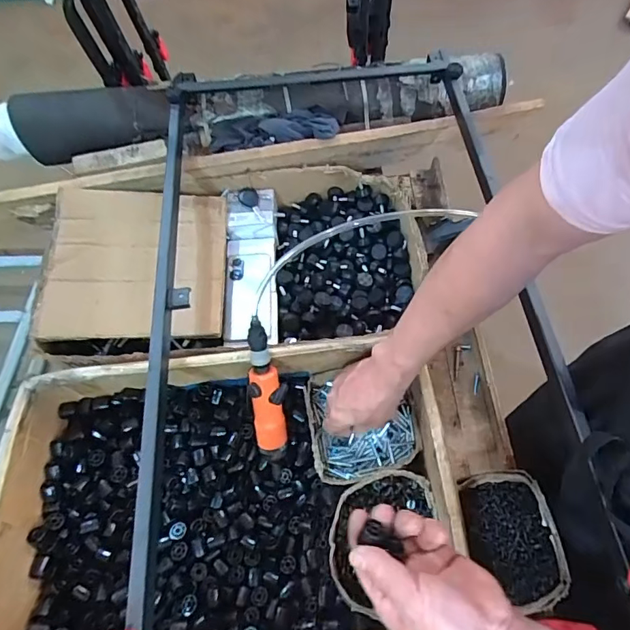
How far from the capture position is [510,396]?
1.067 metres

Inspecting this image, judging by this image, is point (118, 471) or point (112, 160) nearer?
point (118, 471)

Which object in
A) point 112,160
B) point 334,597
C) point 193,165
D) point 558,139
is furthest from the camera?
point 112,160

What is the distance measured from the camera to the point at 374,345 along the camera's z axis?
0.610 m

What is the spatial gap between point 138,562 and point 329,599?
0.254 metres

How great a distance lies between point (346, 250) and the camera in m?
0.797

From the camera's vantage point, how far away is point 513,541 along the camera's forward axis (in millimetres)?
636

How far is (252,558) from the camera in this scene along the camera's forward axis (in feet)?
2.037

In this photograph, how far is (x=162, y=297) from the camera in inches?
24.83

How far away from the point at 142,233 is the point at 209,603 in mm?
541

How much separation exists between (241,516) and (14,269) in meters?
1.526

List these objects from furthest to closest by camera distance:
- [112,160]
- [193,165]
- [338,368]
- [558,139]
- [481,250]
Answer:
[112,160], [193,165], [338,368], [481,250], [558,139]

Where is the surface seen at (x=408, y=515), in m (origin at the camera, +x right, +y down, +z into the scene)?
(0.087, 0.183, 0.430)

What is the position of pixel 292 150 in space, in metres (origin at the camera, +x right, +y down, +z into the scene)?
(-0.038, -0.288, 0.801)

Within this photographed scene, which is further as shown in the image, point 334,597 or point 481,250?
point 334,597

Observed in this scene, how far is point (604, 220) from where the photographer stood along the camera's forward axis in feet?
1.058

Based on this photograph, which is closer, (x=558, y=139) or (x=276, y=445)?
(x=558, y=139)

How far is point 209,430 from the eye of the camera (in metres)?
0.670

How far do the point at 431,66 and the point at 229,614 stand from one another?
883 mm

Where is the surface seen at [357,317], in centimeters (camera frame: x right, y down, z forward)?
(6.9, 0.3, 74.1)

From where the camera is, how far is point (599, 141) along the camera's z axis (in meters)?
0.296

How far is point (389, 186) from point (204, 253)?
0.326 meters

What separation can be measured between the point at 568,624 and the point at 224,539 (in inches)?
17.88
